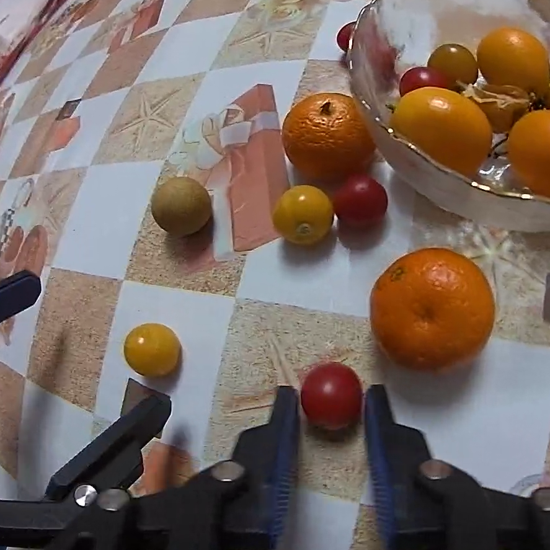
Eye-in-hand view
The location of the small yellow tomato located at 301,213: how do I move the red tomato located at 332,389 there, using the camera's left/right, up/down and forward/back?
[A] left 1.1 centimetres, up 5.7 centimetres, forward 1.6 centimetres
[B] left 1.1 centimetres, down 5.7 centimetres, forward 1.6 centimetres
A
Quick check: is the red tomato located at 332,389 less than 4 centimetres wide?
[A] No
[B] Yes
B
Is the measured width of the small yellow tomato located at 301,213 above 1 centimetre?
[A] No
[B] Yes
B
